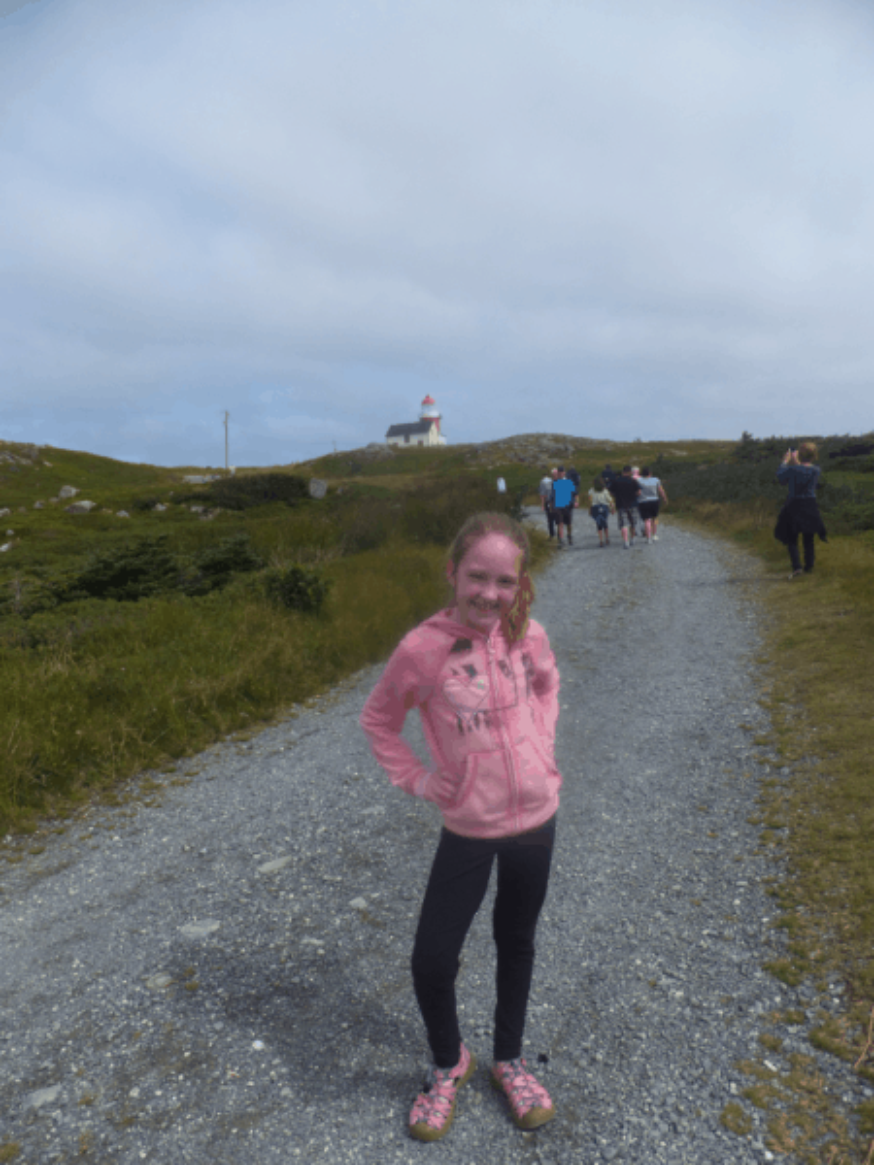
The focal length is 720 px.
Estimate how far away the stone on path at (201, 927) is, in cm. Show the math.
Edge pixels: (178, 931), (220, 922)
Real size ≈ 23.4 cm
Apparent size = √((220 - 178)² + (931 - 922)²) = 43 px
Distance from the camera = focal length × real size / apparent size = 720 × 23.4 / 43 = 391.8 cm
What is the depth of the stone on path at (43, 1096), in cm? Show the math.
Edge pixels: (25, 1104), (61, 1088)
Real size ≈ 15.4 cm
Apparent size = √((61 - 25)² + (1104 - 1088)²) = 39 px
Distance from the camera = focal length × real size / apparent size = 720 × 15.4 / 39 = 284.3 cm
